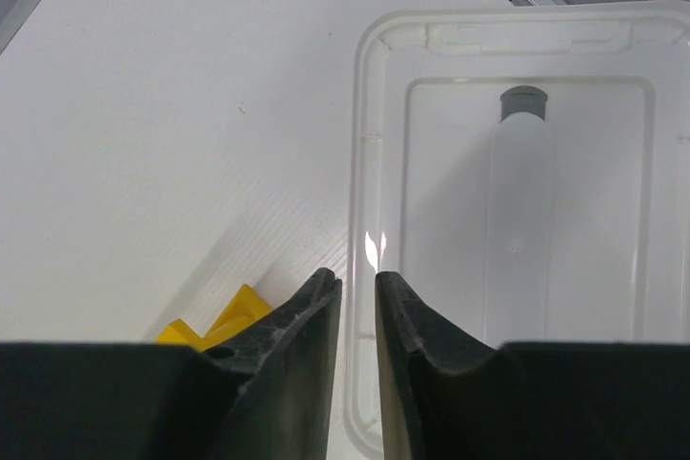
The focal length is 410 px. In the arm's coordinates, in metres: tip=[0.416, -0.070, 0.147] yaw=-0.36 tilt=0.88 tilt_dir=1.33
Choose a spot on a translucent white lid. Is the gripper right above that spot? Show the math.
Translucent white lid: at (540, 219)
Where the gripper would land: (386, 254)
Error right in the picture ≈ 0.101 m
Error up in the picture ≈ 0.024 m
Picture right, in the arm's axes = (cos(yaw), sin(yaw)) = (cos(-0.36), sin(-0.36)) = (0.936, -0.352)
Picture up, in the arm's axes = (-sin(yaw), cos(yaw)) = (0.352, 0.936)
Move = error right × picture right + error up × picture up = 0.101 × (0.936, -0.352) + 0.024 × (0.352, 0.936) = (0.103, -0.013) m
Target = tip + move = (0.416, -0.070) + (0.103, -0.013) = (0.519, -0.083) m
Distance to move = √(0.103² + (-0.013)²) = 0.104 m
Lined up (within 0.02 m)? 0.104 ≥ 0.02, so no
